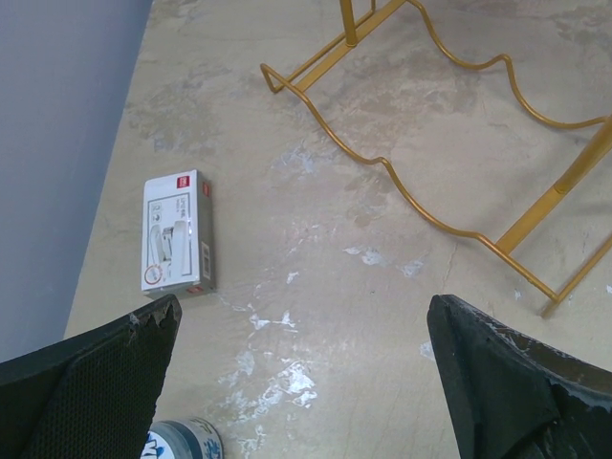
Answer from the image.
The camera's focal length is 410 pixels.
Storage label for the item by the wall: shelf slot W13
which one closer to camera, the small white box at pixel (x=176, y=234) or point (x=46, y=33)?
The small white box at pixel (x=176, y=234), I think.
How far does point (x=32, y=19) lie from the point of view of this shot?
About 16.3 inches.
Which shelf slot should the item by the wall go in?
Slot W13
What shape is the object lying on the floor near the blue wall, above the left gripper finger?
A rectangular box
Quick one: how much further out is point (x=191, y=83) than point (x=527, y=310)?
by 6.3 inches
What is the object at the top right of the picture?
A yellow metal rack or stand
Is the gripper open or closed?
The gripper is open.
